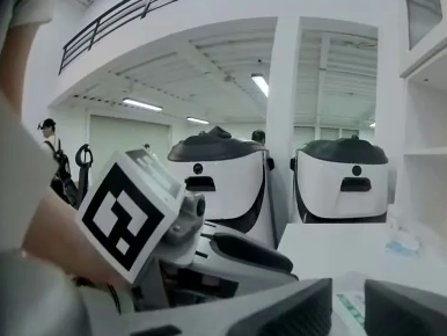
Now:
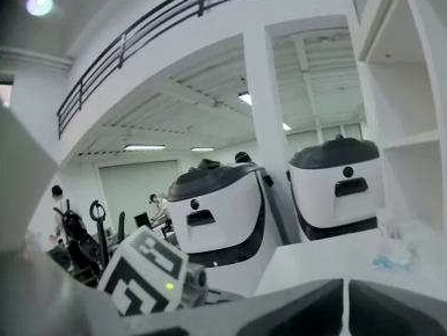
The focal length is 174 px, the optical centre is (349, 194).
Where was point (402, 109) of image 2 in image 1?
[425, 125]
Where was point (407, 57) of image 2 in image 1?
[439, 84]
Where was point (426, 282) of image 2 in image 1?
[433, 266]
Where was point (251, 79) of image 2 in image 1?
[274, 63]
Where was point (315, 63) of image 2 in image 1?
[334, 64]
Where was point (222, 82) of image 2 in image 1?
[239, 59]
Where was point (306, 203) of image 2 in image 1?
[310, 191]
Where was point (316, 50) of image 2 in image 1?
[338, 52]
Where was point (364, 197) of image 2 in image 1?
[366, 196]
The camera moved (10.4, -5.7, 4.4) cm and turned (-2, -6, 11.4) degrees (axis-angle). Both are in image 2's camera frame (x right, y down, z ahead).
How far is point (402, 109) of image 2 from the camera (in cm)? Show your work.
Same point in image 1: (425, 125)
Lens distortion: too large to triangulate
Estimated depth ≈ 44.7 cm
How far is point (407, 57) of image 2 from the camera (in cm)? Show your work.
Same point in image 1: (439, 84)
Lens distortion: too large to triangulate
Estimated depth ≈ 38.9 cm
